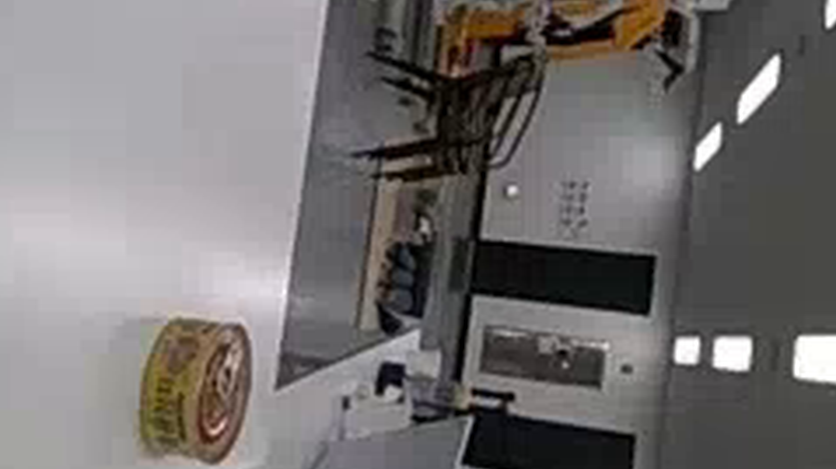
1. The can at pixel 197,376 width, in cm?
5.7 cm, roughly.
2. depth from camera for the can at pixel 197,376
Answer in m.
0.377 m.
